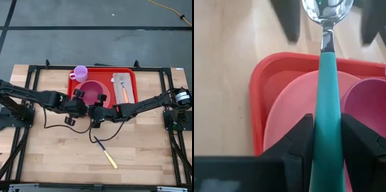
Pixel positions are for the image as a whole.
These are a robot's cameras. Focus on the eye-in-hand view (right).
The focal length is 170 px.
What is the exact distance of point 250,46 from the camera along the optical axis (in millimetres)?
268

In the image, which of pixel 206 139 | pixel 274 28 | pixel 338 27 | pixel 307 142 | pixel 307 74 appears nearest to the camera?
pixel 307 142

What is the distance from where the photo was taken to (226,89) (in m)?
0.22

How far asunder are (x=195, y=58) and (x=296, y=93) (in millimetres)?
134

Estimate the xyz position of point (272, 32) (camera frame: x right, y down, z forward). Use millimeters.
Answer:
(-29, -107, 298)

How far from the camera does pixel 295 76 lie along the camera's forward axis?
26.9 centimetres

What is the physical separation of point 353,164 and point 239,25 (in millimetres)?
268

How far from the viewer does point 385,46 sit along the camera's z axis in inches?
16.50

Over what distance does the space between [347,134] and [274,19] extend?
0.928 ft

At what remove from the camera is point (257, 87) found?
21.5 centimetres

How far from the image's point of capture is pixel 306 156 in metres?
0.07

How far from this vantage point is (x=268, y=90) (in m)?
0.24

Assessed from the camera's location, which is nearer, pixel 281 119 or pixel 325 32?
pixel 325 32

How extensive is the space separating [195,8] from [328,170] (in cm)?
29.0

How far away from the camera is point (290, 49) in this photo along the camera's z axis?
0.969ft

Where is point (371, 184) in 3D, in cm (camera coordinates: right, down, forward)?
(3.0, 3.2, 6.0)

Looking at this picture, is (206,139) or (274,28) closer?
(206,139)

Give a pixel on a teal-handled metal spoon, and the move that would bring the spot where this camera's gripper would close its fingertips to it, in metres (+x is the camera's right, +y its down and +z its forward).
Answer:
(326,101), offset (-0.002, -0.015, -0.011)
